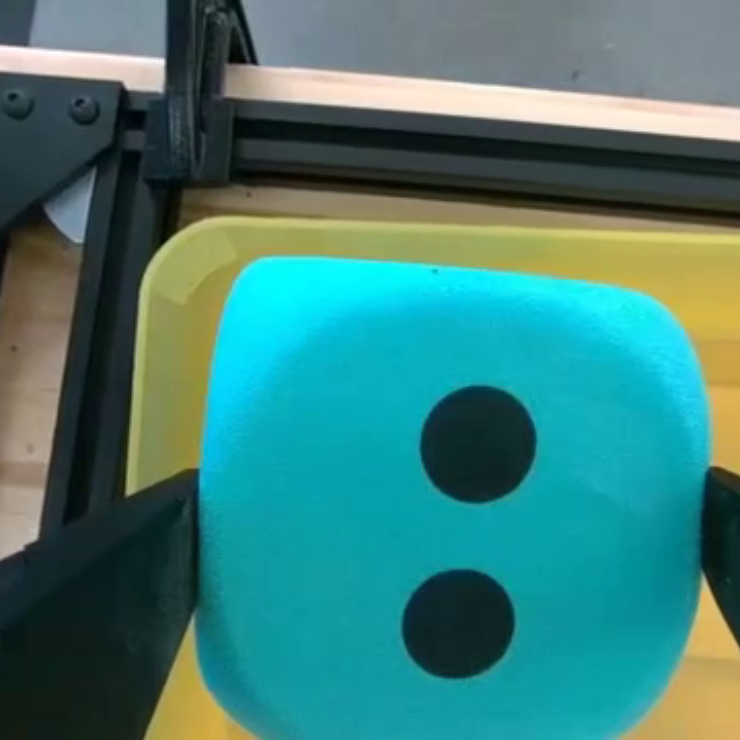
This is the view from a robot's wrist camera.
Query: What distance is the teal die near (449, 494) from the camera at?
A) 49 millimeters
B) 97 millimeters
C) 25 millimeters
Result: B
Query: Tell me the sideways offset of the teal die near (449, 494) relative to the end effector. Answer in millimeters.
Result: Left: 2 millimeters.
